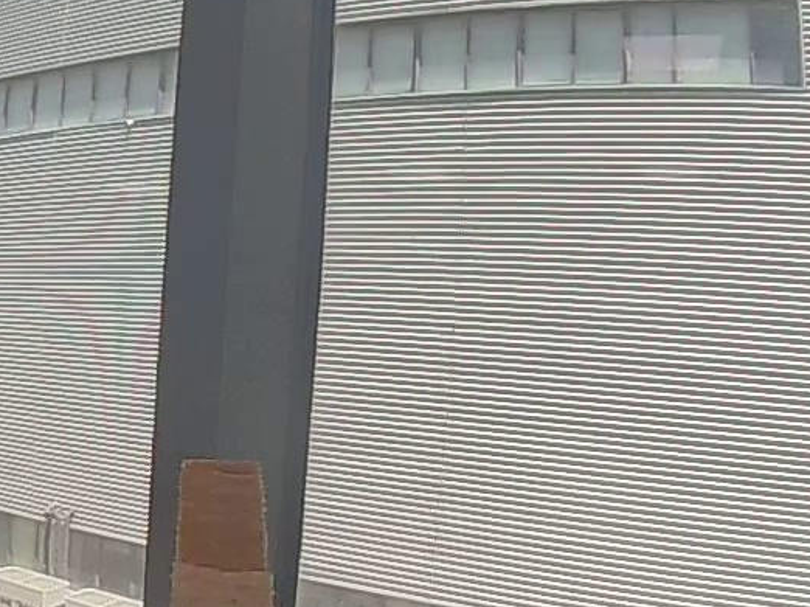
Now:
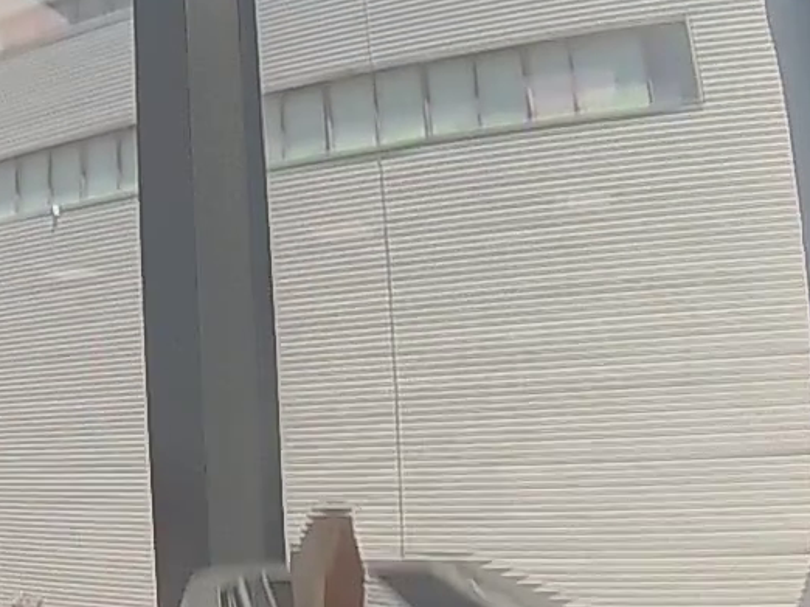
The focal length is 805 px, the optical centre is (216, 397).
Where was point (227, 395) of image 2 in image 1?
[255, 335]
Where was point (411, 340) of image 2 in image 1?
[480, 298]
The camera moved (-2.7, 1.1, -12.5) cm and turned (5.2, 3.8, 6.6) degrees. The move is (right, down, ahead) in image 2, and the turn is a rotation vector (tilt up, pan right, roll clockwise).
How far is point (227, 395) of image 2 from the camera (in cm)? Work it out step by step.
In image 1: (255, 335)
Lens distortion: small
Without the rotation = (255, 335) rotated by (-5.2, -3.8, -6.6) degrees = (198, 407)
Disparity in x = 198 - 227 = -29 px
Pixels from centre = 198 - 216 = -18 px
Depth = (focal length * move right - pixels from centre * move ahead) / disparity = (805 * (-2.7) - (-18) * (-12.5)) / (-29) = (-2173.5 - 225) / (-29) = -2398.5 / (-29) = 82.7 cm
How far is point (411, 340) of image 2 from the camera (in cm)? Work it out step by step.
In image 1: (480, 298)
Lens distortion: small
Without the rotation = (480, 298) rotated by (-5.2, -3.8, -6.6) degrees = (412, 347)
Disparity in y = 347 - 340 = 7 px, too small to triangulate
Depth by eye ~ 81.6 cm
